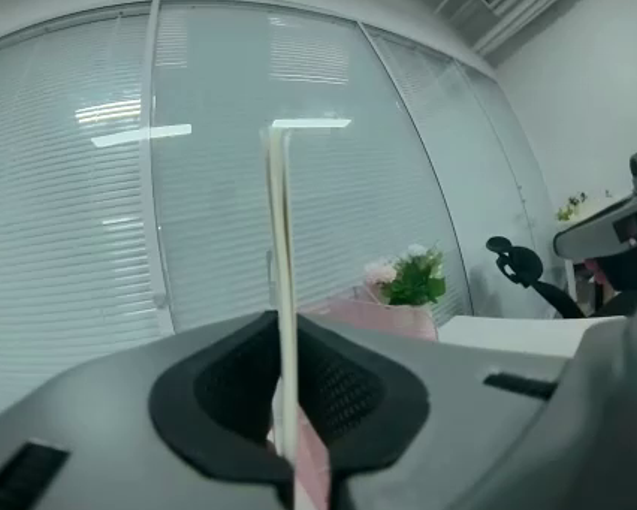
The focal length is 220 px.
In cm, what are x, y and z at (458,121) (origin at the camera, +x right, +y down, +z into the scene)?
(89.4, -76.5, 114.8)

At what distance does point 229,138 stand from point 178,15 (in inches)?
26.71

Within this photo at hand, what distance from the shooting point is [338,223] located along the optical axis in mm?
686

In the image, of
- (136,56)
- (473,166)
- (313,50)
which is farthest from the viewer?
(473,166)

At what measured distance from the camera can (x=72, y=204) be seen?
1.209ft

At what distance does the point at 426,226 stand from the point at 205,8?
1.329m

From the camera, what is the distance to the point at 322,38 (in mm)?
761

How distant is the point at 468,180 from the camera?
1.073 m

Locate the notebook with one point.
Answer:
(280, 262)

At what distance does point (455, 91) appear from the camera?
123.5 centimetres

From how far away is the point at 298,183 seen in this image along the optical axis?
63.9 cm

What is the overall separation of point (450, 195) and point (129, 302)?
1249 mm

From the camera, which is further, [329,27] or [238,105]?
[329,27]

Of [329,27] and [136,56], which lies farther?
[329,27]

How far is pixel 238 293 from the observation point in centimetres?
54.5

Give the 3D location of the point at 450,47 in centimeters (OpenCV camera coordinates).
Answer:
(134.9, -183.6, 144.5)

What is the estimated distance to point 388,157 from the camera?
0.812 metres

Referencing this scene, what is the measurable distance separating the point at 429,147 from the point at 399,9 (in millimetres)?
1546
